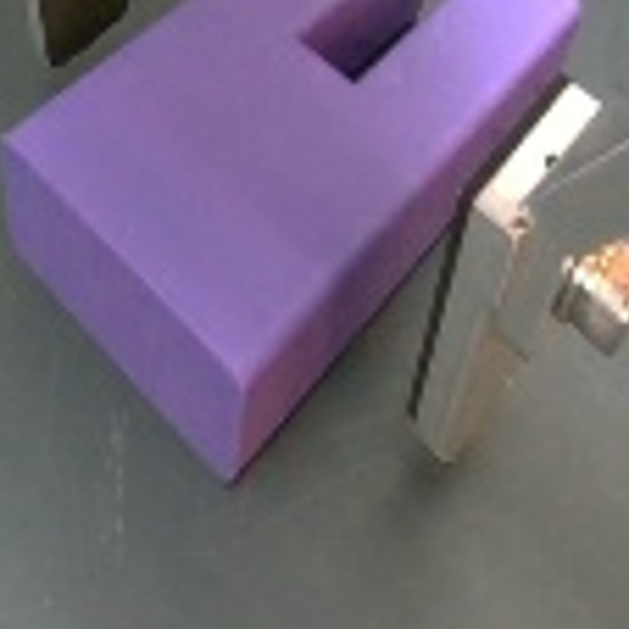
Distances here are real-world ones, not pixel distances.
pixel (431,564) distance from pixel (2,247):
3.2in
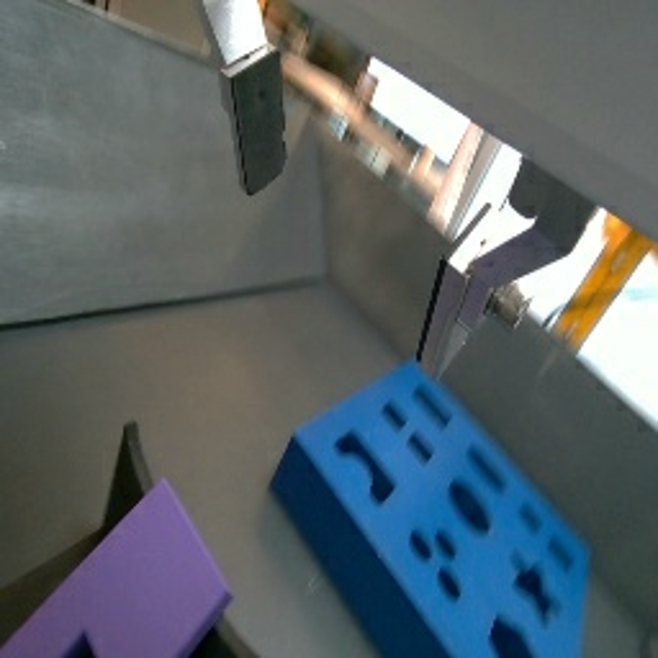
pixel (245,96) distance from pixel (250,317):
13.3in
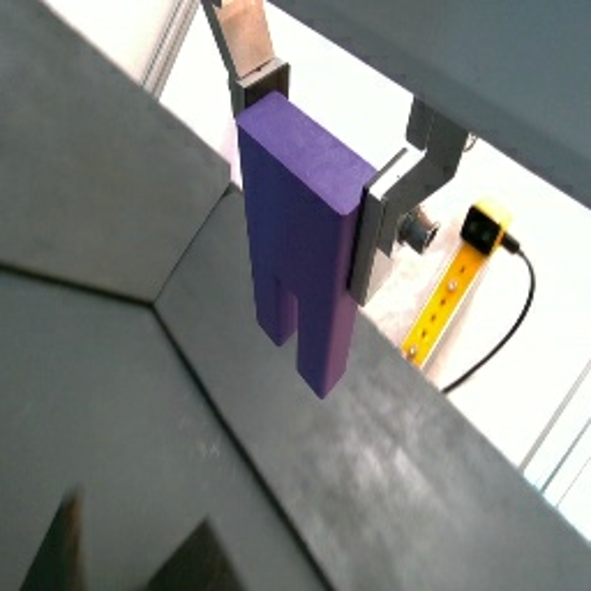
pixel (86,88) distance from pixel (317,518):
16.0in
